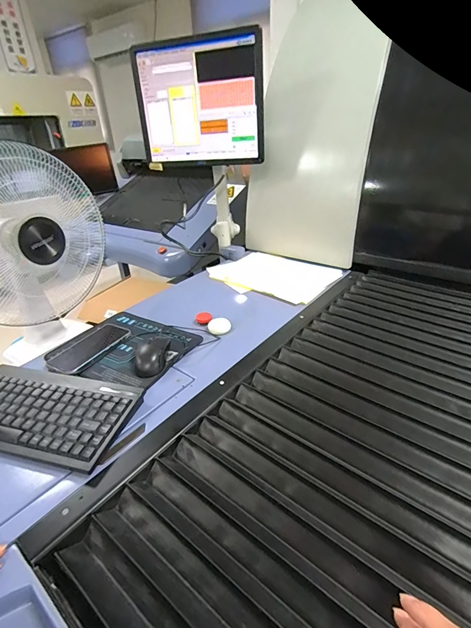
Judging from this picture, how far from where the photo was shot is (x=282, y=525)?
384 millimetres

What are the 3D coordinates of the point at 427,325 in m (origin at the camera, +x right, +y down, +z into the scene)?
(0.421, 0.024, 0.730)

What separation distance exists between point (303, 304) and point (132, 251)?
169.1 centimetres

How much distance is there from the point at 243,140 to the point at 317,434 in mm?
808

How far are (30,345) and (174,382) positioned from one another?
792mm

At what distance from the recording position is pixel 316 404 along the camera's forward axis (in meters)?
0.531

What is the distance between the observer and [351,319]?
0.762m

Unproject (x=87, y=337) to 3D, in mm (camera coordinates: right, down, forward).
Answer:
(-320, 50, 717)

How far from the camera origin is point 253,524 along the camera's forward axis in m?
0.389

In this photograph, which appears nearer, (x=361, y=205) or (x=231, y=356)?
(x=231, y=356)

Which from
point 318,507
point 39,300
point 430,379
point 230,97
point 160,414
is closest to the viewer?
point 318,507

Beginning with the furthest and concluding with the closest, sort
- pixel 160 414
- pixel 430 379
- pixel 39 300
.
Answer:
pixel 39 300 > pixel 430 379 > pixel 160 414

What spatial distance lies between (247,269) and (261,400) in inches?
21.75

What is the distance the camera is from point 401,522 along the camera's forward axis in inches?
15.15

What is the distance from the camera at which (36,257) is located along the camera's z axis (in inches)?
36.23

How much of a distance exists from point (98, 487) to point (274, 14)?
2152 millimetres

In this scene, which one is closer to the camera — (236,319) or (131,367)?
(131,367)

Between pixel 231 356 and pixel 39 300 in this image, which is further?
pixel 39 300

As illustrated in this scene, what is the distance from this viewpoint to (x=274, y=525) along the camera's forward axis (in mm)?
386

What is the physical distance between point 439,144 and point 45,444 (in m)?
1.124

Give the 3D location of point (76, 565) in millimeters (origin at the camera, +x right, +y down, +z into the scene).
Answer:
(-169, 268, 355)

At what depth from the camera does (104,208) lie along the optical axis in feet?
7.238

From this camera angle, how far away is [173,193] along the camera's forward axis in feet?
7.375
